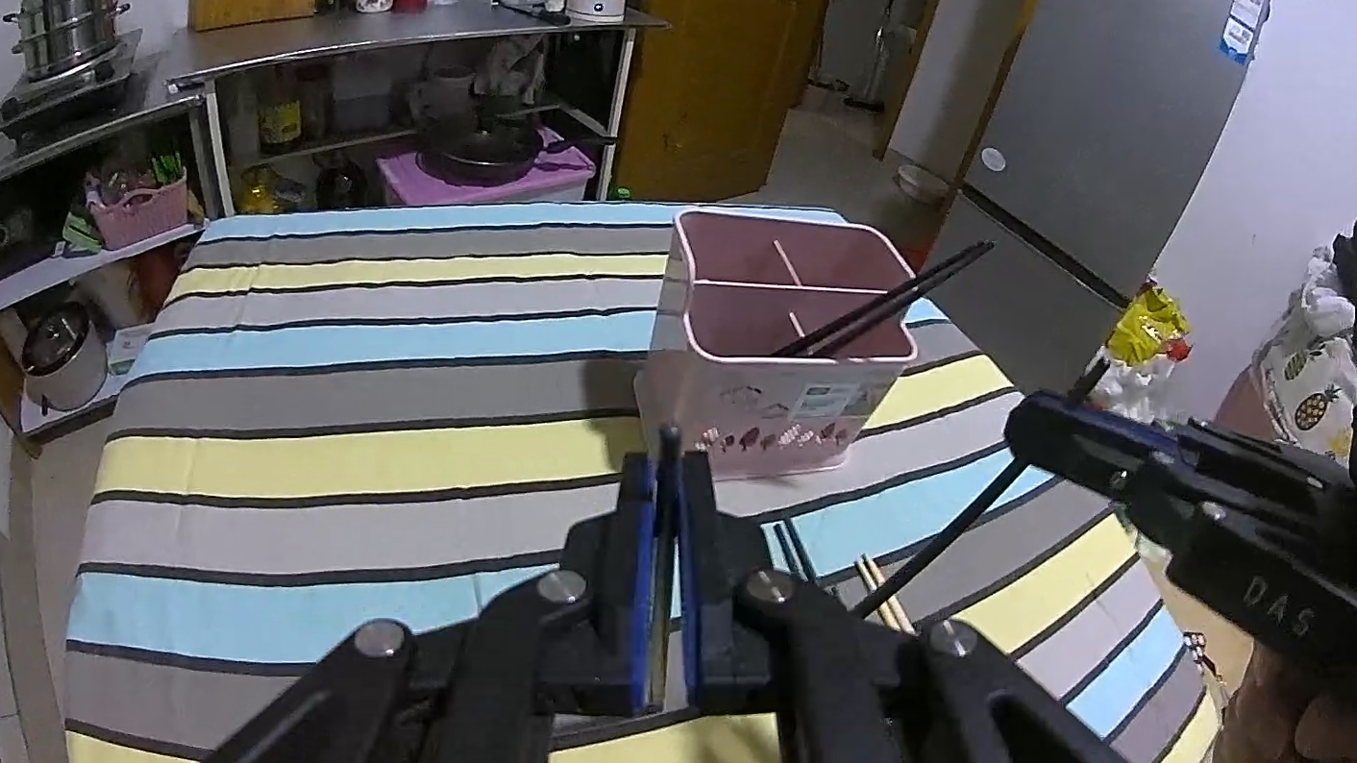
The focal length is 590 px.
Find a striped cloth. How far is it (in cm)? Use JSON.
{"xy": [368, 413], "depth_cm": 34.7}
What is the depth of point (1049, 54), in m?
0.946
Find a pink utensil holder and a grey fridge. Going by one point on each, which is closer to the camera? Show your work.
Pink utensil holder: pixel (801, 266), depth ≈ 38.7 cm
Grey fridge: pixel (1126, 75), depth ≈ 83.4 cm
Comparison: 38.7 < 83.4
Answer: pink utensil holder
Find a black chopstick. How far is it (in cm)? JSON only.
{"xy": [849, 327], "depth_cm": 31.2}
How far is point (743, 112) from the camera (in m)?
2.033
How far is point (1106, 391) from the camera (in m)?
1.150
